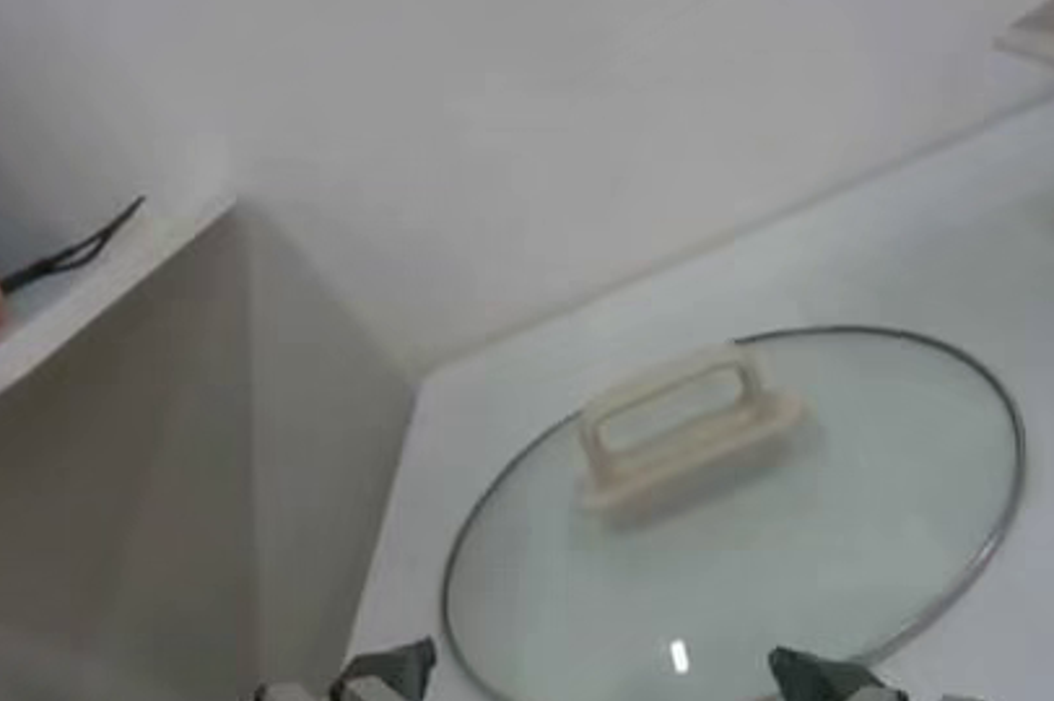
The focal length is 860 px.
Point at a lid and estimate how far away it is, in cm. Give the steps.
Position in the image: (720, 520)
Edge pixels: (460, 659), (1008, 398)
Span in the image = sqrt((1008 - 460)^2 + (659 - 398)^2) = 607 px
Physical span: about 27.1 cm
Distance = focal length * physical span / span in the image = 860 * 27.1 / 607 = 38.4 cm
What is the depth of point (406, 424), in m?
0.752
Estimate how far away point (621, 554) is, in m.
0.402
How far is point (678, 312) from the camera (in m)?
0.598
